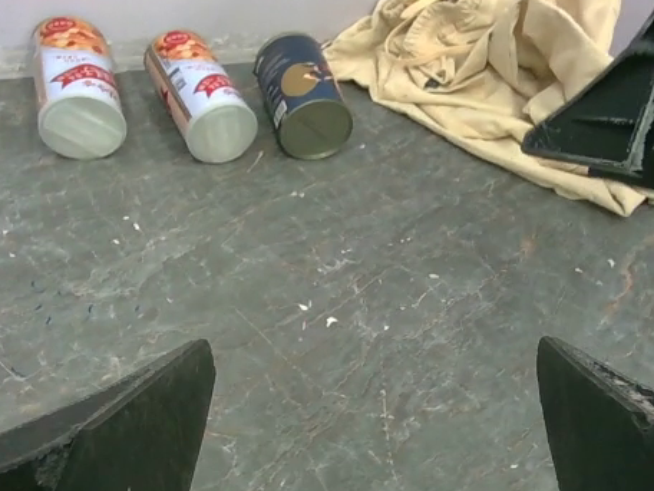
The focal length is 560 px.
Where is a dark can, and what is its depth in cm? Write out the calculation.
Pixel: (307, 111)
Opposite edges: (280, 35), (325, 157)
Size in the image = √((325 − 280)² + (157 − 35)²) = 130 px
Physical size ≈ 12.9 cm
Depth = focal length × physical size ÷ size in the image = 560 × 12.9 ÷ 130 = 55.6 cm
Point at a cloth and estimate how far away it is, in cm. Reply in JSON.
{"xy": [476, 61], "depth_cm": 66.6}
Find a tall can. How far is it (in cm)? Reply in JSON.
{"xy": [81, 118], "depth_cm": 45.7}
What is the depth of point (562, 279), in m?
0.552
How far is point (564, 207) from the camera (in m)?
0.623
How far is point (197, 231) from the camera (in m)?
0.474
